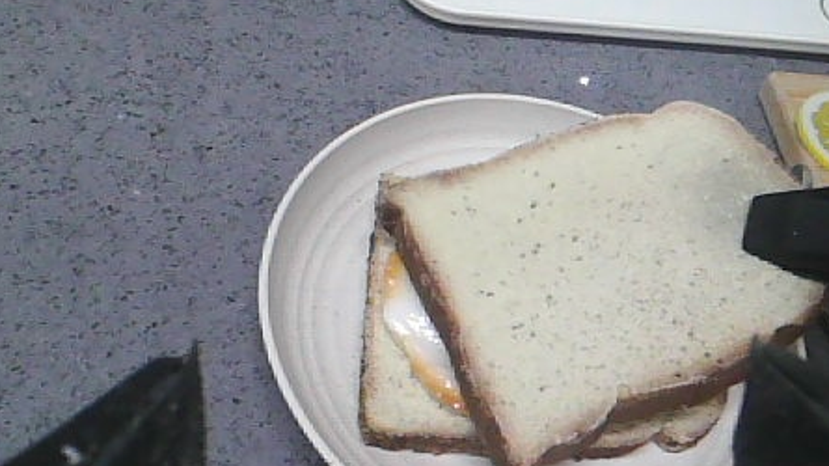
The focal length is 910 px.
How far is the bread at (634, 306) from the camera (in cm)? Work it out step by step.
Physical span ≈ 10.9 cm
Endpoints: (554, 135), (681, 406)
Span in pixels = √((681 − 554)² + (406 − 135)²) = 299 px
Distance = focal length × physical span ÷ span in pixels = 910 × 10.9 ÷ 299 = 33.2 cm
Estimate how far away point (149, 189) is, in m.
0.350
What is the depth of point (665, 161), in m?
0.345
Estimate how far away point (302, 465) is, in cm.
29.5
